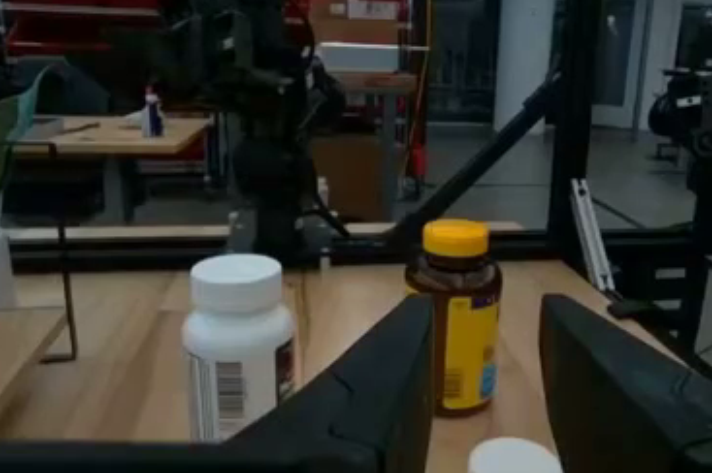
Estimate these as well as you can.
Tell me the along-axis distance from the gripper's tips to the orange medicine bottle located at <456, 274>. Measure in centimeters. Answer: Only counting the approach direction, the orange medicine bottle located at <456, 274> is forward of the fingertip plane by 30.4 cm.
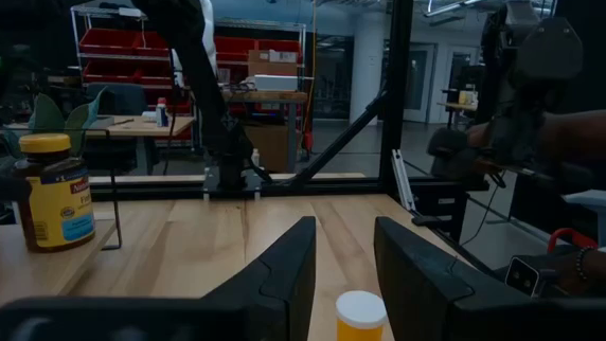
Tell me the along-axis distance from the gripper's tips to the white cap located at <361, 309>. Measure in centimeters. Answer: Only counting the approach direction, the white cap located at <361, 309> is forward of the fingertip plane by 13.7 cm.
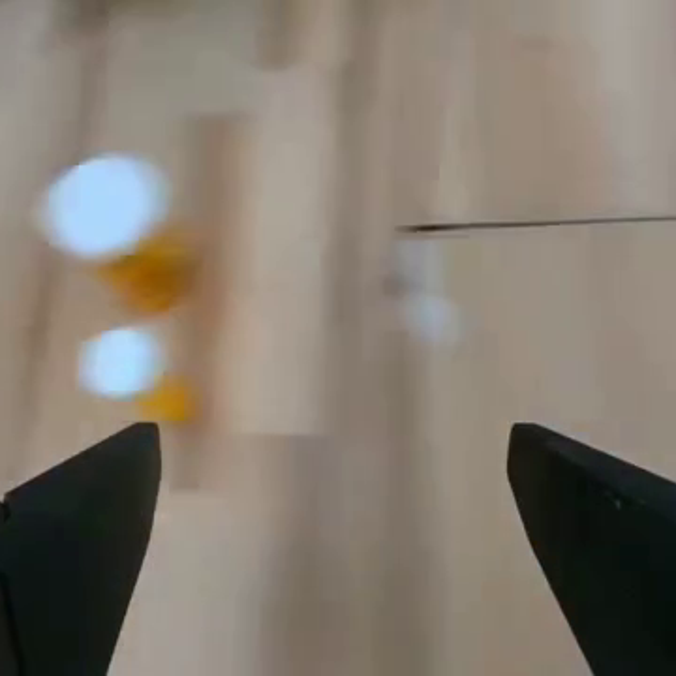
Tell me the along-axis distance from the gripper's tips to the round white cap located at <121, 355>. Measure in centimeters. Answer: Only counting the approach direction, the round white cap located at <121, 355> is forward of the fingertip plane by 10.7 cm.
